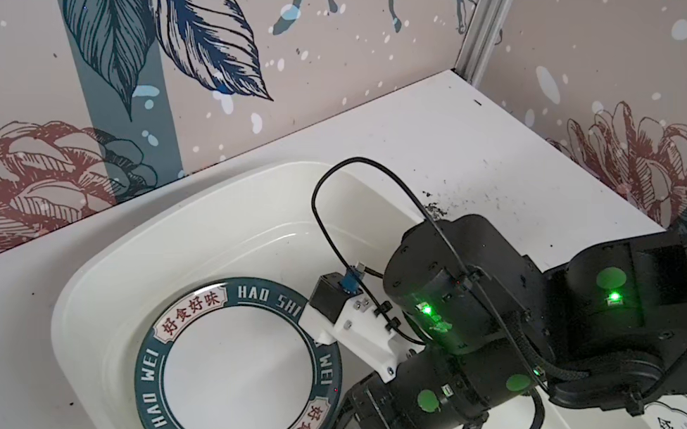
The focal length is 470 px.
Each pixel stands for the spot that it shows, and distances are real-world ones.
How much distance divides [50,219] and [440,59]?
65.5cm

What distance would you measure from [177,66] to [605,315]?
18.47 inches

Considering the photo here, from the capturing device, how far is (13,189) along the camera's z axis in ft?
1.556

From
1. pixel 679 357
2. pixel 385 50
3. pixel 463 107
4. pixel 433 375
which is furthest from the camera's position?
pixel 463 107

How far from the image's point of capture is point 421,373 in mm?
315

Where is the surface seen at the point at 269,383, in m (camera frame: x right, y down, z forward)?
(-0.067, 0.144, 0.415)

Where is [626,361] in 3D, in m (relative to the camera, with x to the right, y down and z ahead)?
(0.145, 0.071, 0.238)

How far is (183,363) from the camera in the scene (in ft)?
1.345

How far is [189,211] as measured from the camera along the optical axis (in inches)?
17.52

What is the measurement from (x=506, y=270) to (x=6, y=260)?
47.6 cm

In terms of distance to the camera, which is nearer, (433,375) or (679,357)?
(679,357)

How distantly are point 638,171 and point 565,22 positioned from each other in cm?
24.5

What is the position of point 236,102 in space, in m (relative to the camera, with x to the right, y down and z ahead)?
(-0.134, -0.127, 0.613)

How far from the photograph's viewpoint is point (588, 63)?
0.767 m

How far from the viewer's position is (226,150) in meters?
0.640

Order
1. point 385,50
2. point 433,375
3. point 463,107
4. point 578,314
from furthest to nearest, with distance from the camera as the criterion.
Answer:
point 463,107 > point 385,50 > point 433,375 > point 578,314

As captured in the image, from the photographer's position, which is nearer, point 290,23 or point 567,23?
point 290,23

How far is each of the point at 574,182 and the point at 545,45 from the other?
0.225 meters

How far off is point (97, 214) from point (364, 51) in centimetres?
42.6

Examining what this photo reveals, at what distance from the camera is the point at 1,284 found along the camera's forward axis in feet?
1.483

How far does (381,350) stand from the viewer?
0.343 meters

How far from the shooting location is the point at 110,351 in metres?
0.415

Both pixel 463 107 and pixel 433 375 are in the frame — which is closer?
pixel 433 375
